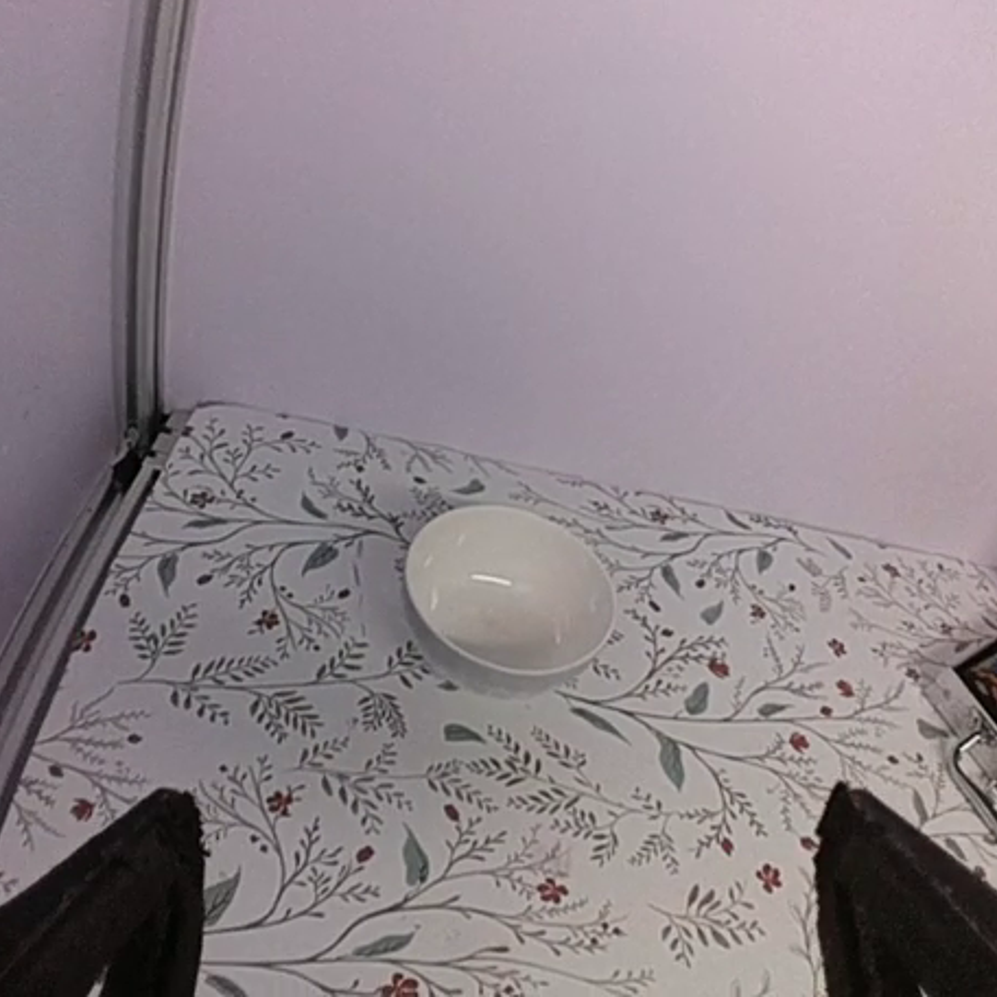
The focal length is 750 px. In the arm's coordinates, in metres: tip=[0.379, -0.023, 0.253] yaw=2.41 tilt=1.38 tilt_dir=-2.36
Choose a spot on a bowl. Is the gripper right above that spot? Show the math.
Bowl: pixel (510, 597)
Spot straight below the gripper: below the picture
Gap right in the picture ≈ 0.063 m
Gap up in the picture ≈ 0.254 m
Picture right, in the arm's axes = (cos(yaw), sin(yaw)) = (cos(2.41), sin(2.41)) = (-0.744, 0.668)
Picture up, in the arm's axes = (-sin(yaw), cos(yaw)) = (-0.668, -0.744)
Move = gap right × picture right + gap up × picture up = 0.063 × (-0.744, 0.668) + 0.254 × (-0.668, -0.744) = (-0.217, -0.147) m
Goal = tip + move = (0.379, -0.023) + (-0.217, -0.147) = (0.162, -0.170) m
Length of the move = √((-0.217)² + (-0.147)²) = 0.262 m
Lined up (within 0.02 m)? 0.262 ≥ 0.02, so no
